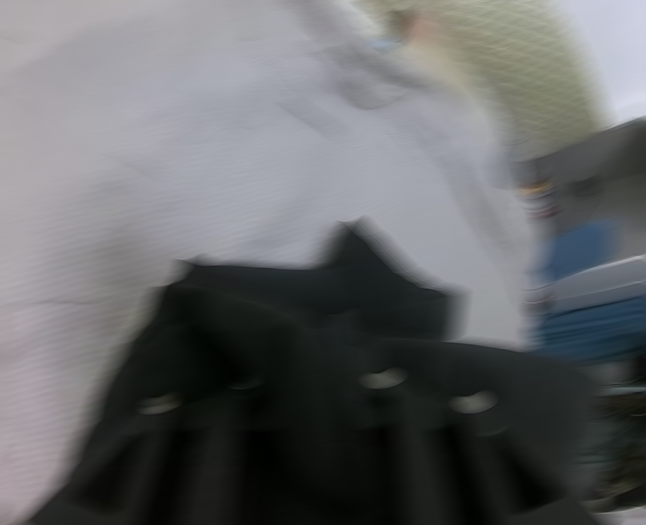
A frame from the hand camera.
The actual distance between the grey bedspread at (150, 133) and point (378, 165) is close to 30.6cm.
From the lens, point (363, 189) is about 37.7cm away.
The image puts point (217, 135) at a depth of 25.5cm.
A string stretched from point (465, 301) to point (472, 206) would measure 19.4cm.
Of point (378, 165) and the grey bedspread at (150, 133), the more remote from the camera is point (378, 165).
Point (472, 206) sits 54.1cm from the camera.
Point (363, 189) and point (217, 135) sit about 20.0cm from each other.
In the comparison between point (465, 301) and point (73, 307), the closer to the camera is point (73, 307).
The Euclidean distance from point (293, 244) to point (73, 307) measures 21.3cm.
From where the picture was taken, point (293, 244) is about 29.4cm away.
